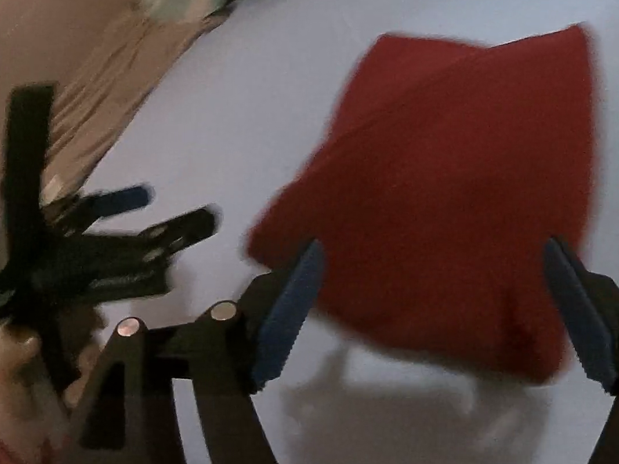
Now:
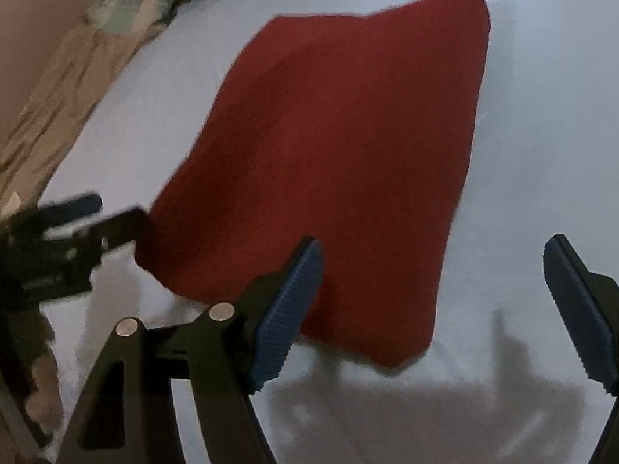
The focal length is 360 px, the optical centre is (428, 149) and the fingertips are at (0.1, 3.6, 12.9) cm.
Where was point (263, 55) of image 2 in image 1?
[380, 73]
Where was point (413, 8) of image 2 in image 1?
[533, 50]
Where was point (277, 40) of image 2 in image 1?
[391, 59]
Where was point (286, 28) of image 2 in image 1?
[399, 47]
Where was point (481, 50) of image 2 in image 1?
[597, 93]
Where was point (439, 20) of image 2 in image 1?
[559, 61]
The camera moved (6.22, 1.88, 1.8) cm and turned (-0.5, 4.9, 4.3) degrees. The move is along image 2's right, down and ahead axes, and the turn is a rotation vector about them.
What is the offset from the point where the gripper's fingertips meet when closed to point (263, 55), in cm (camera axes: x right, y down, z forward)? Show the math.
In image 1: (380, 73)
Lens distortion: too large to triangulate
Depth by eye ≈ 25.8 cm
Right of the camera ≈ -13.2 cm
Down from the camera ≈ -7.5 cm
From the fingertips = (right, down, depth) − fingertips = (-13.2, -7.5, 25.8) − (0.1, 3.6, 12.9) = (-13.3, -11.1, 12.9) cm
Is that point where the fingertips would close? no
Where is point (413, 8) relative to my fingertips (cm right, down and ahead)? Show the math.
In image 1: (533, 50)
Lens distortion: too large to triangulate
Depth by eye ≈ 25.7 cm
Right of the camera ≈ -1.2 cm
Down from the camera ≈ -10.6 cm
From the fingertips = (right, down, depth) − fingertips = (-1.2, -10.6, 25.7) − (0.1, 3.6, 12.9) = (-1.3, -14.2, 12.8) cm
Is that point where the fingertips would close? no
